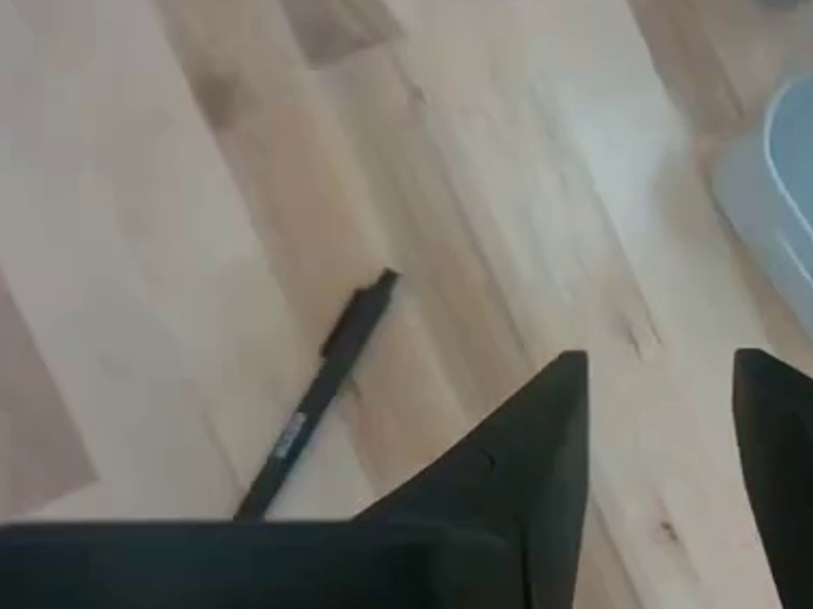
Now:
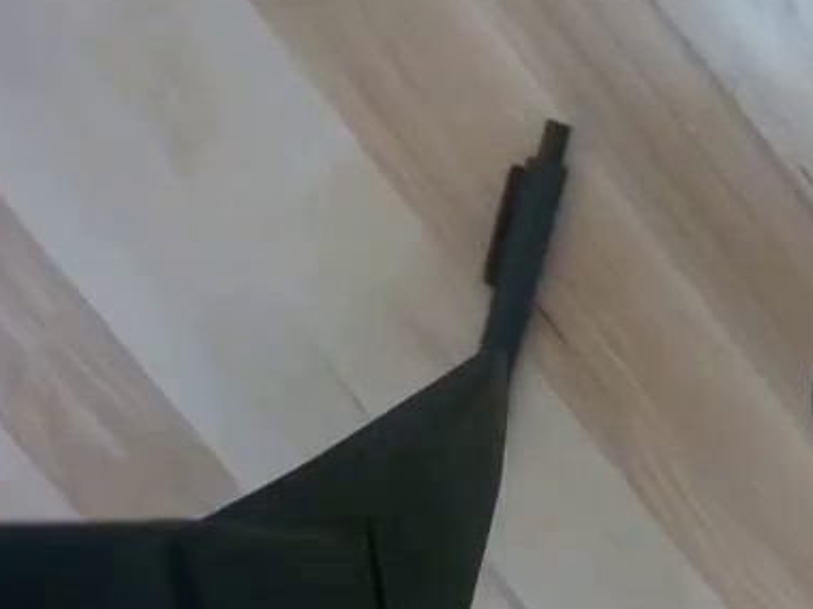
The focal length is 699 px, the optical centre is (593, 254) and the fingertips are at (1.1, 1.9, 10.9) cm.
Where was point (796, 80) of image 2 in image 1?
[531, 279]
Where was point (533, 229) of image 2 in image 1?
[360, 329]
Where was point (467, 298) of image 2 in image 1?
[306, 363]
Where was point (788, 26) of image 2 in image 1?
[532, 249]
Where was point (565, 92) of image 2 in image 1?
[400, 253]
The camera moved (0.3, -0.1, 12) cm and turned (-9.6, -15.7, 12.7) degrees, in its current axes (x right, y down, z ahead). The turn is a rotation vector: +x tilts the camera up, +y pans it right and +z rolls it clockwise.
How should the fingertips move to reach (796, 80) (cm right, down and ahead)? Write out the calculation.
Same point in image 1: (531, 279)
Lens distortion: small
With the camera's turn undone = (531, 279) rotated by (9.6, 15.7, -12.7) degrees = (717, 153)
Shift in x = 717 - 796 = -79 px
Pixels from centre = 717 - 593 = 124 px
Depth = (focal length · move right - pixels from centre · move ahead) / shift = (699 · 0.3 - 124 · 12) / (-79) = (209.7 - 1488) / (-79) = -1278.3 / (-79) = 16.2 cm
Right of the camera = (x - centre x) · depth / focal length = (796 - 593) · 16.2 / 699 = 4.7 cm
Down from the camera = (y - centre y) · depth / focal length = (80 - 254) · 16.2 / 699 = -4.0 cm
Offset = (right, down, depth) - fingertips = (4.7, -4.0, 16.2) - (1.1, 1.9, 10.9) = (3.6, -5.9, 5.3) cm
Would closing now pinch that exact spot? no
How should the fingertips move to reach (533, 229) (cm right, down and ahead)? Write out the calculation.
Same point in image 1: (360, 329)
Lens distortion: small, but the parallax is too slight for a reliable depth
Estimated depth ≈ 16.4 cm
Right of the camera = (x - centre x) · depth / focal length = (533 - 593) · 16.4 / 699 = -1.4 cm
Down from the camera = (y - centre y) · depth / focal length = (229 - 254) · 16.4 / 699 = -0.6 cm
Offset = (right, down, depth) - fingertips = (-1.4, -0.6, 16.4) - (1.1, 1.9, 10.9) = (-2.5, -2.5, 5.5) cm
Would closing now pinch that exact spot? no
